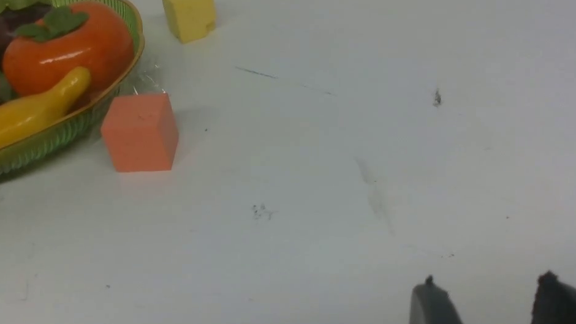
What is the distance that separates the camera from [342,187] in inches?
13.11

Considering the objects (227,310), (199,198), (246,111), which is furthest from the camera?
(246,111)

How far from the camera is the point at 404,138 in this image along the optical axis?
365 mm

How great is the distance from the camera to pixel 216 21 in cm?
52.0

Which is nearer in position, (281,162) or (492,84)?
(281,162)

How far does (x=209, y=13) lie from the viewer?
483 millimetres

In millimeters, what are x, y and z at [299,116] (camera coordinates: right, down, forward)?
(8, -32, 394)

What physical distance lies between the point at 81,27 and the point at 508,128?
287 mm

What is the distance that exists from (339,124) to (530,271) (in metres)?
0.158

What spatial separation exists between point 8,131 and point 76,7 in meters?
0.111

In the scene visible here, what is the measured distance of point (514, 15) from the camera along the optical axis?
0.482m

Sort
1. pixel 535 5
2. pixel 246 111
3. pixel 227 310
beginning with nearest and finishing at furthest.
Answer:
pixel 227 310 → pixel 246 111 → pixel 535 5

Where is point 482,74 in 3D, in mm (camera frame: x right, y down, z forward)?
(142, -64, 416)

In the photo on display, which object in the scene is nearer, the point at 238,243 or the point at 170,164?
the point at 238,243

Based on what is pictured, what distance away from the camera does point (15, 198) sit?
1.138 ft

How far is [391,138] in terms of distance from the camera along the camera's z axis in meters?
0.366

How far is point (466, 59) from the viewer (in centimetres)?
43.3

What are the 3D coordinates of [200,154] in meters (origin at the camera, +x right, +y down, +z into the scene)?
(-0.058, -0.005, 0.368)

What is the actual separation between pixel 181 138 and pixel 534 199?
224mm

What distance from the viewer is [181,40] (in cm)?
48.8

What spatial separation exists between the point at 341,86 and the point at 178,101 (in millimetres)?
123

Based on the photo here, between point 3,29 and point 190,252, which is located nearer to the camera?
point 190,252

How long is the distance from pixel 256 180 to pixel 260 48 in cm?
16.9
